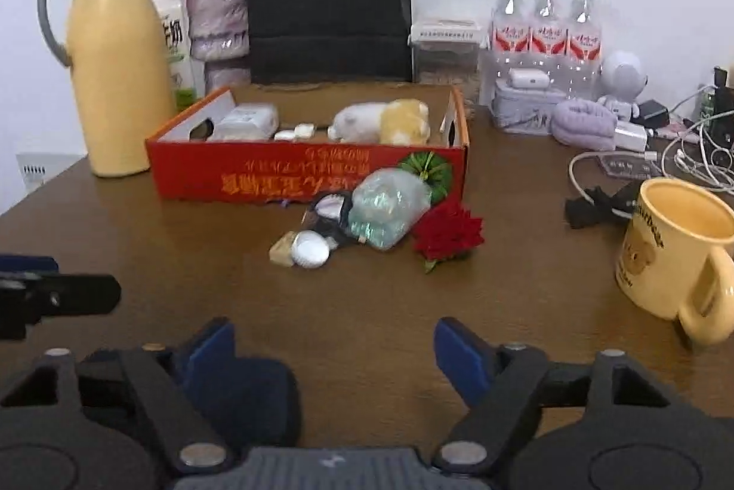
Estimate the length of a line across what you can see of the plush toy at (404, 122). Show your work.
Actual size ≈ 5.7 cm
Endpoints: (380, 122), (428, 122)
Size in the image = 428 - 380 = 48 px
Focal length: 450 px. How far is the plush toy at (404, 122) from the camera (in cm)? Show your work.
Distance = focal length · actual size / size in the image = 450 · 5.7 / 48 = 53.4 cm
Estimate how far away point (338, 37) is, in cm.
63.3
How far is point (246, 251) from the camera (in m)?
0.377
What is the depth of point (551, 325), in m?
0.279
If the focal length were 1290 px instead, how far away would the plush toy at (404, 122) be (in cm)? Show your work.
Distance = focal length · actual size / size in the image = 1290 · 5.7 / 48 = 153.2 cm
